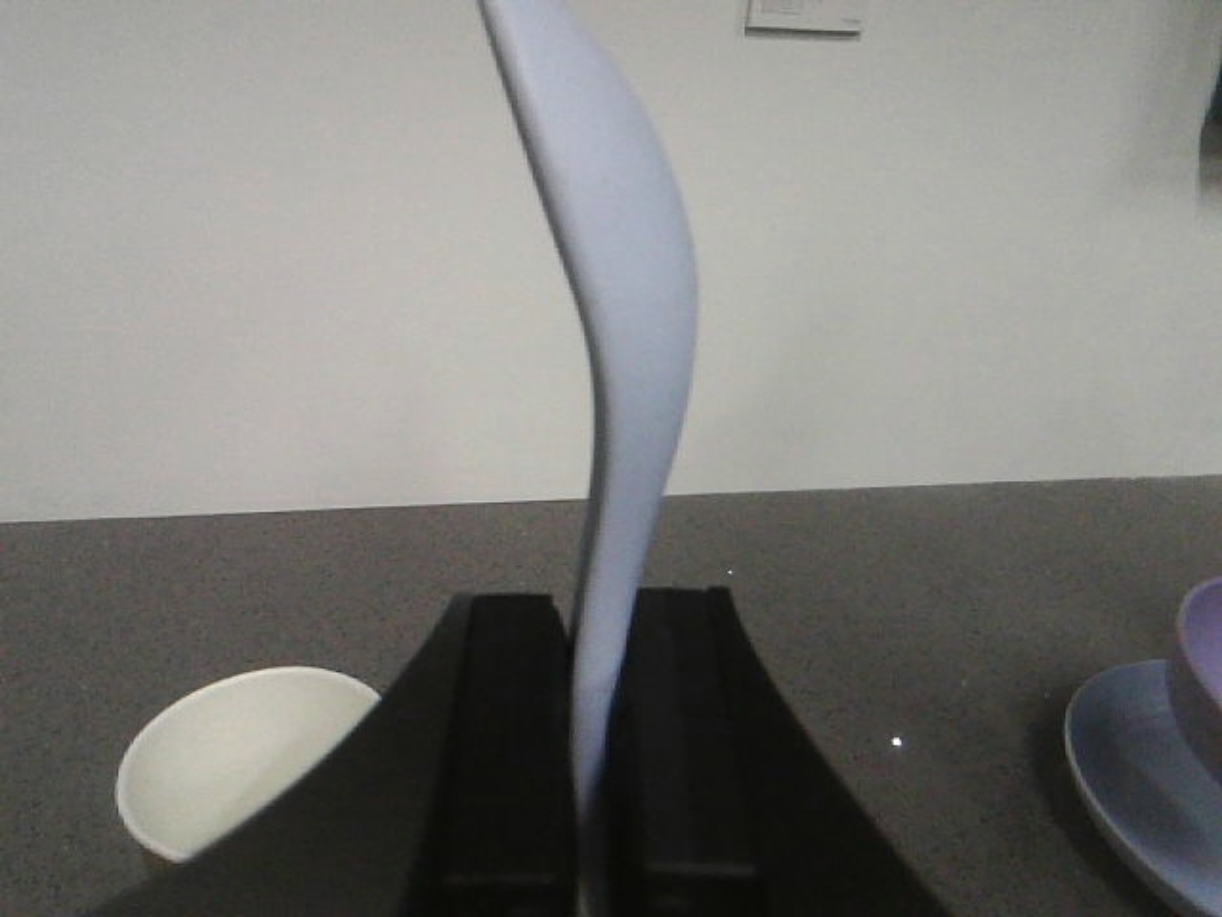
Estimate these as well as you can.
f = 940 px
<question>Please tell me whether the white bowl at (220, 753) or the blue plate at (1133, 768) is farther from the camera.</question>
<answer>I think the blue plate.</answer>
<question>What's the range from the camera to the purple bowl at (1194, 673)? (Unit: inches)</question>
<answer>About 15.5 in from the camera.</answer>
